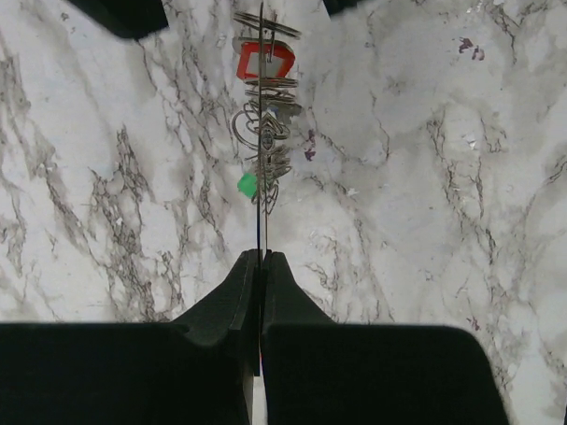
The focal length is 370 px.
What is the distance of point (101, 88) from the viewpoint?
0.324 meters

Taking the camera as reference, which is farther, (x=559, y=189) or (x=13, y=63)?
(x=13, y=63)

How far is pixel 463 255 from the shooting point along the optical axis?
0.296m

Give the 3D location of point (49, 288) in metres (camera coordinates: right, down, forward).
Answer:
(-0.256, 0.083, 0.395)

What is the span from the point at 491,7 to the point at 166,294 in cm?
36.1

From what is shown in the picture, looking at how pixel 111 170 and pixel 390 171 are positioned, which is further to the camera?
pixel 111 170

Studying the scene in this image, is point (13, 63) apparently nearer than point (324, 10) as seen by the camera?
No

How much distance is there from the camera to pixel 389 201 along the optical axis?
0.297 metres

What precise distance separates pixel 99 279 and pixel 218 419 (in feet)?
1.186

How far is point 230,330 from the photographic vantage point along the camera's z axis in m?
0.072

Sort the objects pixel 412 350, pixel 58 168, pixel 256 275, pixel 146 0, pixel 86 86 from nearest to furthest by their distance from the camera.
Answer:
1. pixel 412 350
2. pixel 146 0
3. pixel 256 275
4. pixel 86 86
5. pixel 58 168

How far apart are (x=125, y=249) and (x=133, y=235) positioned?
18mm

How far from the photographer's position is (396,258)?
1.010ft

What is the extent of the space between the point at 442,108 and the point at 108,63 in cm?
28.0

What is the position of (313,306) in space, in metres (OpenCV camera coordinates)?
(0.007, 0.023, 0.091)

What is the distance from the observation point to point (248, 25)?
0.287 m

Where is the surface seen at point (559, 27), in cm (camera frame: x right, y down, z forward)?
(18.6, -12.5, 24.7)

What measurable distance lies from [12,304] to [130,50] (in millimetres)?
319

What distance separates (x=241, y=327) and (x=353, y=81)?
247 mm

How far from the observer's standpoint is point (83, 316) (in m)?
0.394

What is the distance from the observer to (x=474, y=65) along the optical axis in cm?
26.2

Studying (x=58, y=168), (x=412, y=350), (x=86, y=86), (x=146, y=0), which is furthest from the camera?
(x=58, y=168)

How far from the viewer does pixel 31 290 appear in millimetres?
400
